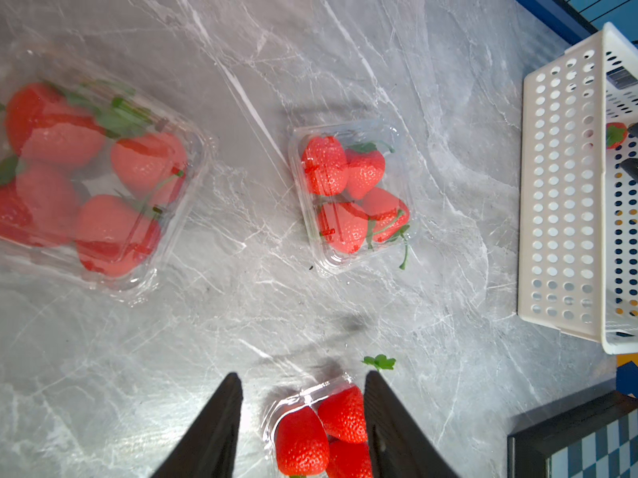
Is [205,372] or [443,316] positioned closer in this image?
[205,372]

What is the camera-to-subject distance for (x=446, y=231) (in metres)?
0.307

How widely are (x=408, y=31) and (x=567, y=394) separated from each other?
0.518 m

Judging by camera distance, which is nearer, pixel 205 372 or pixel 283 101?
pixel 205 372

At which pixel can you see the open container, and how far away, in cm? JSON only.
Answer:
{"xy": [319, 426], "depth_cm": 20.7}

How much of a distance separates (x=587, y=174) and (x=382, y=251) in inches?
9.74

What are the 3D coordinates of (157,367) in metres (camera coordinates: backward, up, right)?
(-0.174, -0.080, -0.108)

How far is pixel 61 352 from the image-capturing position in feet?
0.497

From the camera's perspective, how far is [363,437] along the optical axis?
21.4 centimetres

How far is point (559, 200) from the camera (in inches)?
12.51

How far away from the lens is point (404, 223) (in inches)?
8.84

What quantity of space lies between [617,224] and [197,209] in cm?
62.7

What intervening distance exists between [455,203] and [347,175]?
0.175 m

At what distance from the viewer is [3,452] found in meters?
0.139

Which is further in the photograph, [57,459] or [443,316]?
[443,316]

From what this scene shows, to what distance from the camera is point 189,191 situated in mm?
183

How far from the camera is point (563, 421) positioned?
38.7 centimetres

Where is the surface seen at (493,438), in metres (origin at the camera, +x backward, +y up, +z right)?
(-0.336, -0.225, 0.209)
